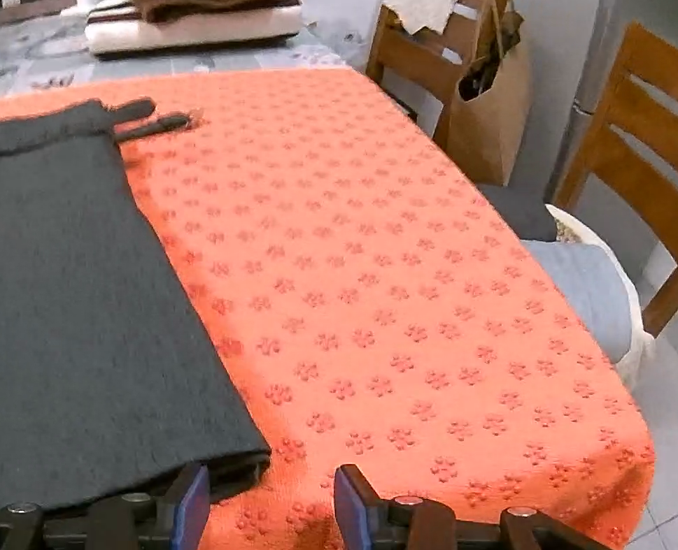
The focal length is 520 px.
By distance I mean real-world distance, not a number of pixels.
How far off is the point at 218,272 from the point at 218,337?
48 millimetres

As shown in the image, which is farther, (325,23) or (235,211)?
(325,23)

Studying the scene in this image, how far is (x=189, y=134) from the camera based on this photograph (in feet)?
1.34

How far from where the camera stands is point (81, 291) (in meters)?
0.23

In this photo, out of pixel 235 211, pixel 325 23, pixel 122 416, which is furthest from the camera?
pixel 325 23

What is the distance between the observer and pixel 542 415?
0.23m

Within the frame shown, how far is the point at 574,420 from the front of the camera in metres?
0.23

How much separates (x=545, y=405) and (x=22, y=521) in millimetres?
226

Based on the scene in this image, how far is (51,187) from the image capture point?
0.30m

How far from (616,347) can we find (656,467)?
2.245ft

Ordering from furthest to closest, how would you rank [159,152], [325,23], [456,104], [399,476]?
[325,23] > [456,104] > [159,152] > [399,476]

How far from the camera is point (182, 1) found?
20.88 inches

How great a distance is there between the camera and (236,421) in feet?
0.58

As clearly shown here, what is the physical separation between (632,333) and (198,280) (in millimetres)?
709

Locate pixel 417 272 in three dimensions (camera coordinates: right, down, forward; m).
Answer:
(0.045, -0.002, 0.299)

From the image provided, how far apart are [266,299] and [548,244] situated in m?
0.63

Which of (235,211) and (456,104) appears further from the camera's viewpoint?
(456,104)

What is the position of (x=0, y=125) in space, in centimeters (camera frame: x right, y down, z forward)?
(-27.4, -13.7, 36.0)

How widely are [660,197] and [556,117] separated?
0.44 metres

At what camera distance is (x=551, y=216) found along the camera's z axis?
38.31 inches

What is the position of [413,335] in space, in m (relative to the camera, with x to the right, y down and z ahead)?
(0.038, 0.029, 0.260)

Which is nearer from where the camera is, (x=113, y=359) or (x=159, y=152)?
(x=113, y=359)

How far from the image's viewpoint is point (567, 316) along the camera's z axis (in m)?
0.29
